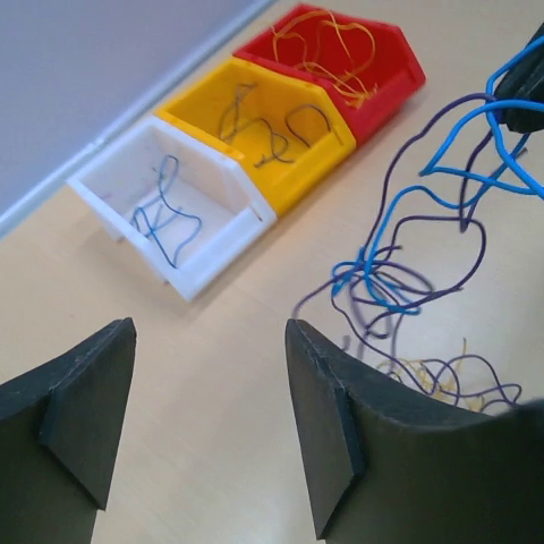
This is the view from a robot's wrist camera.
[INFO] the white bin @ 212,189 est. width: 11.8 cm
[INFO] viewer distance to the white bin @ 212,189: 47.4 cm
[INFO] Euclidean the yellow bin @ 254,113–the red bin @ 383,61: 15.5 cm
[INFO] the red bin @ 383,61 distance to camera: 49.6 cm
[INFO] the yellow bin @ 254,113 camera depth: 53.4 cm
